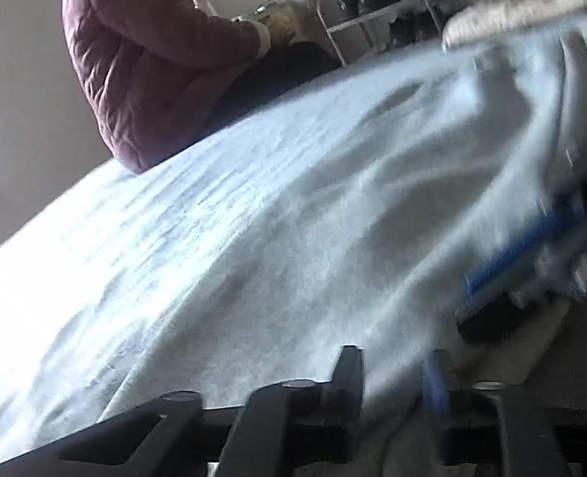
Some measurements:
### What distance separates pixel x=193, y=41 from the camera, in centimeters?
Depth: 108.0cm.

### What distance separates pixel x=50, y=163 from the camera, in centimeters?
Depth: 223.4cm.

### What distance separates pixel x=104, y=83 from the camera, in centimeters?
Depth: 111.6cm.

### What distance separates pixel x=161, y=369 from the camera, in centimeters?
Depth: 30.4cm.

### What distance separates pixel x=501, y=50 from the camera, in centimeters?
Depth: 43.4cm.

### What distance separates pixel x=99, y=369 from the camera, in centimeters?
Depth: 41.0cm.

